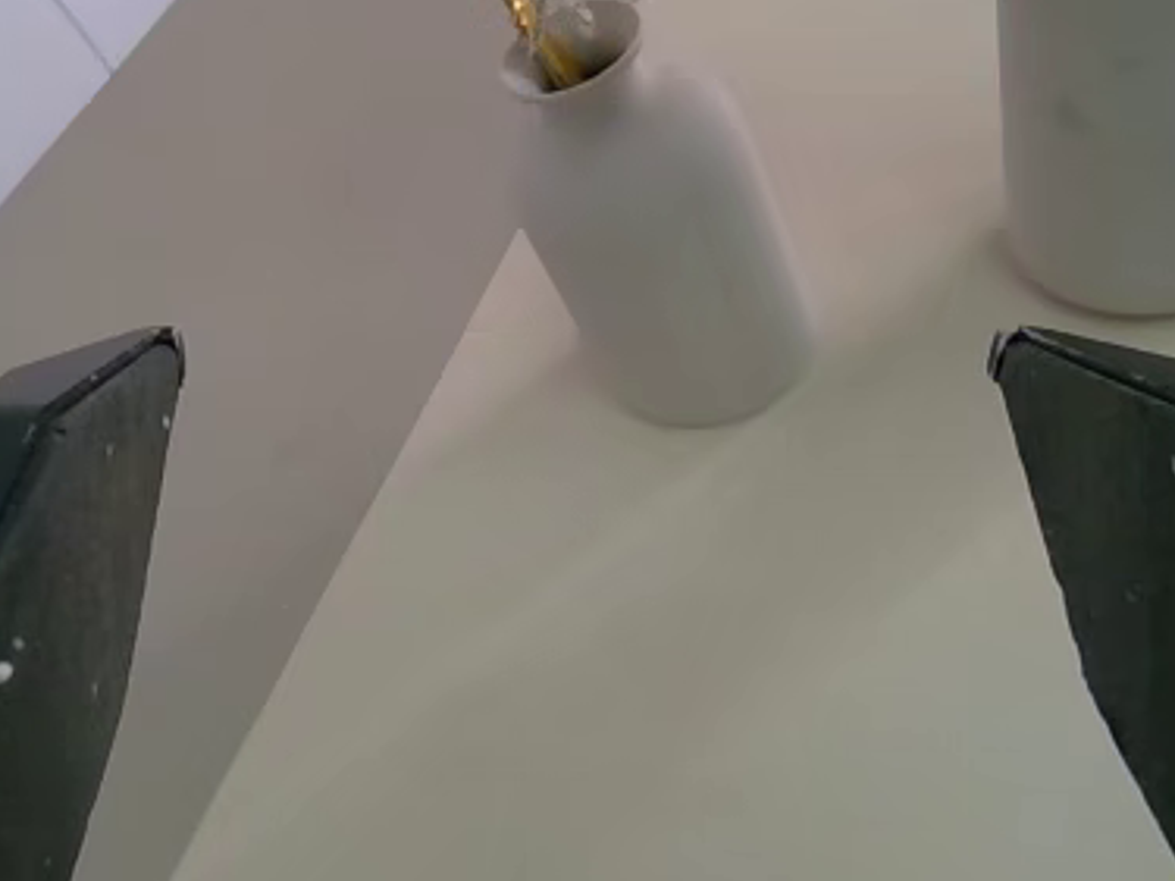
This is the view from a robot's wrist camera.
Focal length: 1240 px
With zero at the image's left edge, would a horizontal ruler reading at the bottle-shaped vase at pixel [656, 242] exceed one at the wide vase at pixel [1142, 70]?
no
Reading the picture downward from its upper edge, which comes last, the wide vase at pixel [1142, 70] or the bottle-shaped vase at pixel [656, 242]?
the bottle-shaped vase
With x increasing rightward in the image, would sorting the list [the wide vase at pixel [1142, 70], the bottle-shaped vase at pixel [656, 242]] by descending x leave it unchanged?
yes
